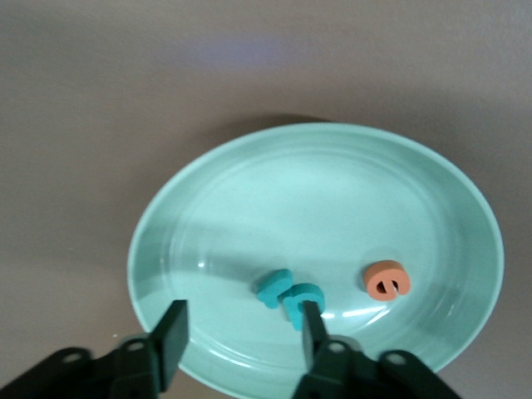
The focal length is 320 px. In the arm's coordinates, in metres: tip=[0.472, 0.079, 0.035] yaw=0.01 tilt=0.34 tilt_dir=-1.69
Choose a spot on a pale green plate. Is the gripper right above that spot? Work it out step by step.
Pale green plate: at (320, 201)
Where the gripper would land: (252, 274)
Gap right in the picture ~ 0.037 m
Gap up in the picture ~ 0.050 m
Picture right, in the arm's axes = (cos(yaw), sin(yaw)) = (cos(0.01), sin(0.01)) = (1.000, 0.010)
Picture up, in the arm's axes = (-sin(yaw), cos(yaw)) = (-0.010, 1.000)
Move = gap right * picture right + gap up * picture up = 0.037 * (1.000, 0.010) + 0.050 * (-0.010, 1.000) = (0.036, 0.050) m
New position = tip + move = (0.472, 0.079) + (0.036, 0.050) = (0.508, 0.129) m
Length of the move = sqrt(0.036**2 + 0.050**2) = 0.062 m
Lined up (within 0.02 m)? 0.062 >= 0.02, so no
